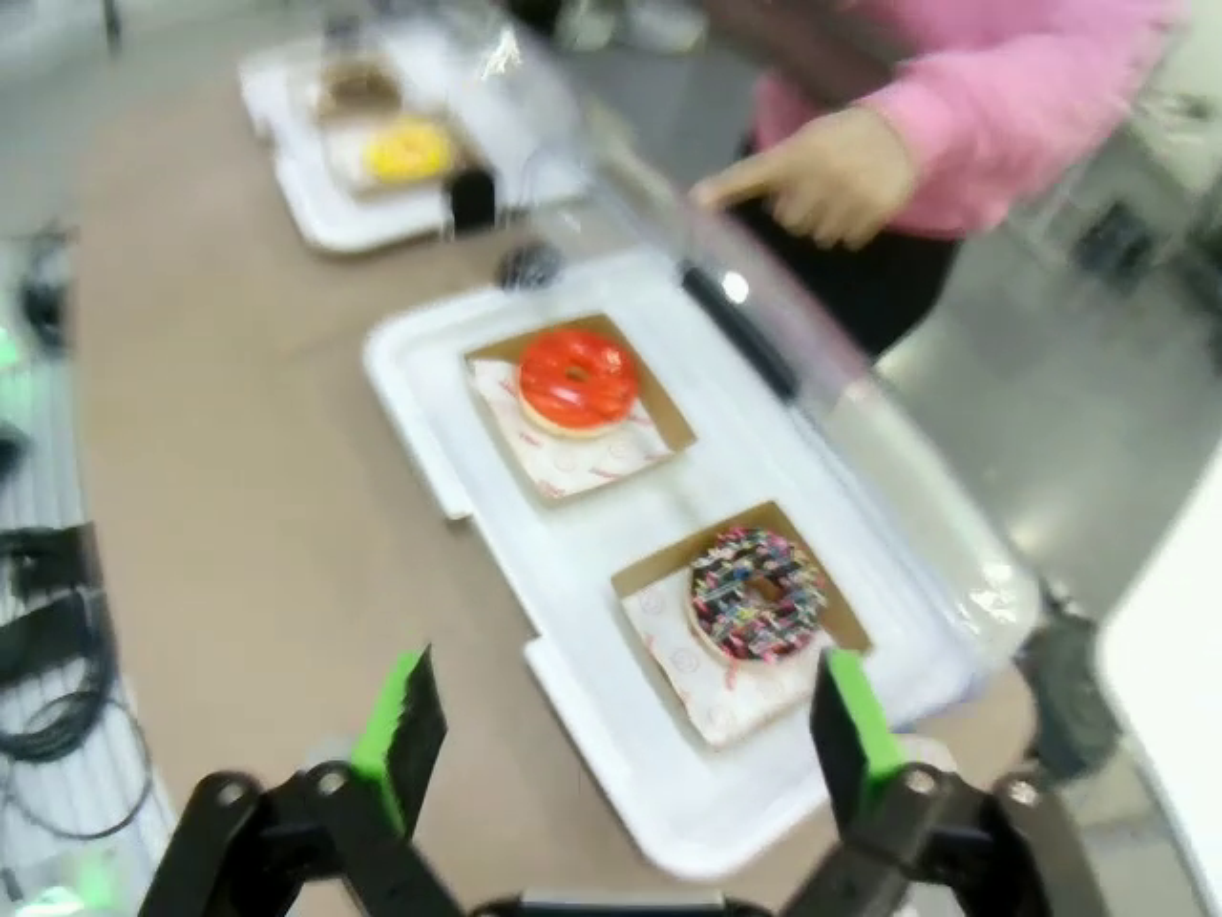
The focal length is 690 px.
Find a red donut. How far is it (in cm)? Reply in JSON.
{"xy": [579, 386], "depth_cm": 50.9}
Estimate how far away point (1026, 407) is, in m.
2.05
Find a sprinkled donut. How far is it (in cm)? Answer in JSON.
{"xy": [757, 587], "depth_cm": 45.0}
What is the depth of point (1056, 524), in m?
1.81
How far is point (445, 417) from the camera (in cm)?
51.1
